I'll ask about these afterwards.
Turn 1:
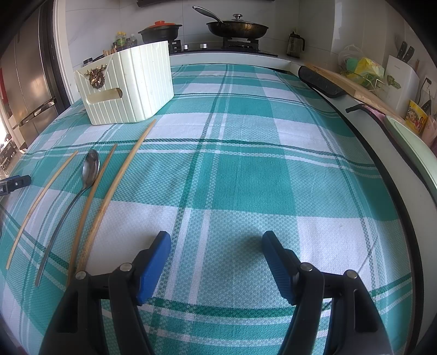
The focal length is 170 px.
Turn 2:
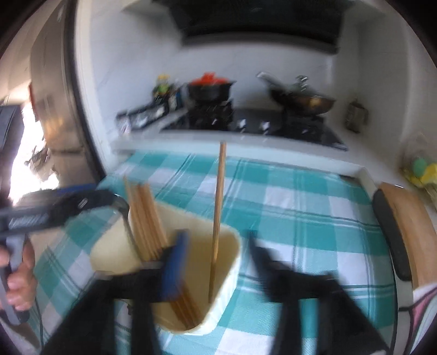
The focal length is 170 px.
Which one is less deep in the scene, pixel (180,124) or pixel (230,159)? Pixel (180,124) and pixel (230,159) differ in depth, and the closer of them is pixel (230,159).
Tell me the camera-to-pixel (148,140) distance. The distance between the lens and pixel (148,140) is 609 mm.
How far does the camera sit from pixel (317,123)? The distance from the camera to pixel (317,123) is 576 mm.
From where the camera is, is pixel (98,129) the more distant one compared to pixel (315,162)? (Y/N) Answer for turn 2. Y
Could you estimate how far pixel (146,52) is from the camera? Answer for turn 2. Measured from the camera, pixel (146,52) is 697 mm away.
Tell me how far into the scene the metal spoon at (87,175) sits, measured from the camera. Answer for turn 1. Seen from the camera, the metal spoon at (87,175) lies at a depth of 154 mm.
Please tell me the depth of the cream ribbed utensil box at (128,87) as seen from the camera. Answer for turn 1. The cream ribbed utensil box at (128,87) appears at a camera distance of 189 mm.
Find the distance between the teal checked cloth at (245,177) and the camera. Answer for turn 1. The distance from the camera to the teal checked cloth at (245,177) is 161 mm.
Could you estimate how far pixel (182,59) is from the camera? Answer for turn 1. The distance between the lens and pixel (182,59) is 516 mm.
